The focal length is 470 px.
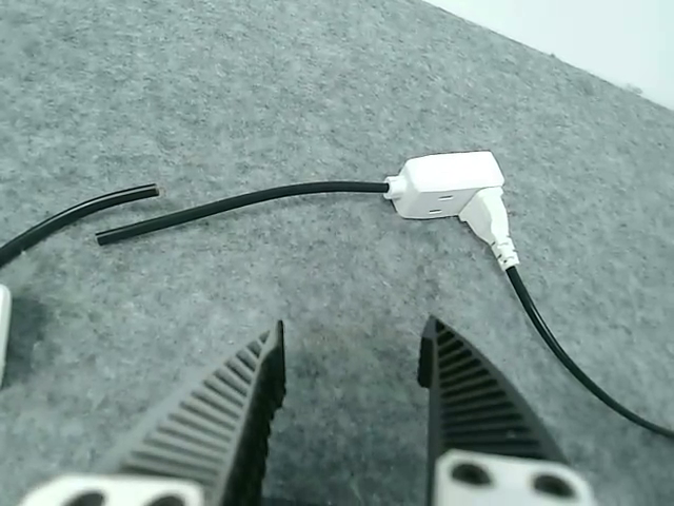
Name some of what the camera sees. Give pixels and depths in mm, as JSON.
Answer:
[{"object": "angled plug", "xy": [487, 217], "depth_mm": 205}]

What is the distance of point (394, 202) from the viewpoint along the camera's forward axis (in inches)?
8.05

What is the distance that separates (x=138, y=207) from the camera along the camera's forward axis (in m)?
0.174

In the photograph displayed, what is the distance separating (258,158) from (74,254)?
7.8 centimetres

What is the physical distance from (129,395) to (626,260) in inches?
8.55

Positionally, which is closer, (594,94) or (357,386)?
(357,386)

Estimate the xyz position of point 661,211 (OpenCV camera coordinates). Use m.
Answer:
(0.169, -0.022, 0.245)

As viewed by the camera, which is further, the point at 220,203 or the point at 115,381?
the point at 220,203

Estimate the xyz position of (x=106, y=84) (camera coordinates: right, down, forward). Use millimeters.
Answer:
(-93, -69, 195)

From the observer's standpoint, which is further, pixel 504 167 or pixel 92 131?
pixel 504 167

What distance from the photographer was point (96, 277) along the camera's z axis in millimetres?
159

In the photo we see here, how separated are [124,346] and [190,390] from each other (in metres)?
0.061

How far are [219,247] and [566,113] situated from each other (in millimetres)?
208

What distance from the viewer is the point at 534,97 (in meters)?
0.265

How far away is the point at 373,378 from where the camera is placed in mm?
167

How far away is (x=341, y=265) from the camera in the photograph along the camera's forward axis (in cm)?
18.4

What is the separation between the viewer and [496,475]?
7.3 centimetres

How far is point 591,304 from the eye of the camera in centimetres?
20.6
